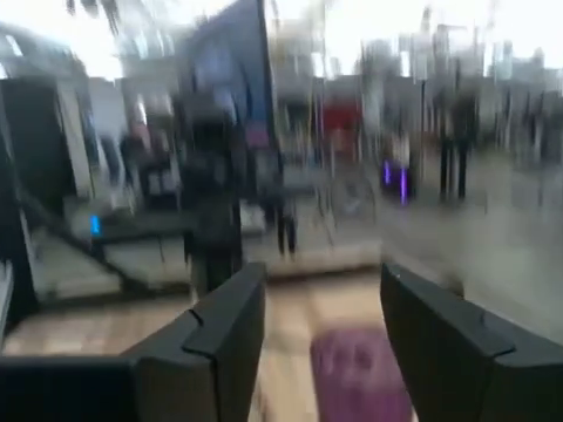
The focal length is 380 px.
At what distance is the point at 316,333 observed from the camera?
24.21 inches

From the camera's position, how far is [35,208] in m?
0.698

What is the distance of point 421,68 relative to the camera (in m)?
4.171

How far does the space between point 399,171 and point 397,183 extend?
14.3cm

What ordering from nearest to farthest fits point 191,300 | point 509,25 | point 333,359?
point 333,359
point 191,300
point 509,25

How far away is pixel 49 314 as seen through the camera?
715 millimetres

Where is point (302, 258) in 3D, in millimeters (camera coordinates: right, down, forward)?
(50, 115, 911)

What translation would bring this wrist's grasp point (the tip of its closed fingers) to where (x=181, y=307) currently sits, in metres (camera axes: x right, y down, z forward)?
(-0.204, 0.165, 0.614)

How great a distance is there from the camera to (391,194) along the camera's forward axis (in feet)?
14.992

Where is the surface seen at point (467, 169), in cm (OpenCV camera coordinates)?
(223.3, -49.8, 448.3)

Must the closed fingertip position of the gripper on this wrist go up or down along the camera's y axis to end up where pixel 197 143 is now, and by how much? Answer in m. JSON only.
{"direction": "up", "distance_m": 0.106}

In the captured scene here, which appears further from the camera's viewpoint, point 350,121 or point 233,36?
point 350,121

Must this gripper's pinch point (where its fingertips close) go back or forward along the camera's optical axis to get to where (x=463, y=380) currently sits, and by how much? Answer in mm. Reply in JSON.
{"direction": "back", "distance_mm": 45}

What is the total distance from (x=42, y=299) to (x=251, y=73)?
2.415 feet

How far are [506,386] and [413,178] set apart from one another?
4.728 meters

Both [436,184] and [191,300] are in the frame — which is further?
[436,184]

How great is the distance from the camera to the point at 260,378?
509mm

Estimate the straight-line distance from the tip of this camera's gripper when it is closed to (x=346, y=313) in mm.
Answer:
596

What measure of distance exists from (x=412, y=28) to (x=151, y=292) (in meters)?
4.280

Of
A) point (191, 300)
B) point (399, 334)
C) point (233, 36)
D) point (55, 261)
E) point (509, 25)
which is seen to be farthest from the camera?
point (509, 25)

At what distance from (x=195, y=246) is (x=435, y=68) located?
4.252m

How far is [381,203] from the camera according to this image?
4.520 meters

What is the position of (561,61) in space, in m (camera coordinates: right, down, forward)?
(3.095, -1.654, 4.096)

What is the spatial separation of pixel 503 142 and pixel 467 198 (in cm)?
77.3

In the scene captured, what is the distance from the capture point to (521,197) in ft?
14.725

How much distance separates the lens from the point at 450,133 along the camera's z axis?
4.383 metres
